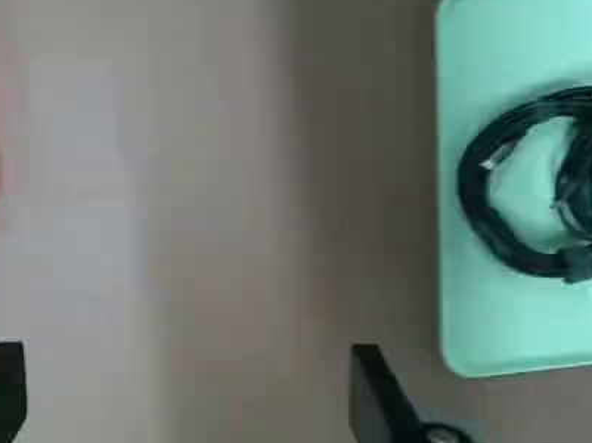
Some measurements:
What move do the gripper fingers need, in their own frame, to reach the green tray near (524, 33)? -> For the jaws to reach the green tray, they need to travel 25.9 cm right, 12.2 cm up and 34.7 cm forward.
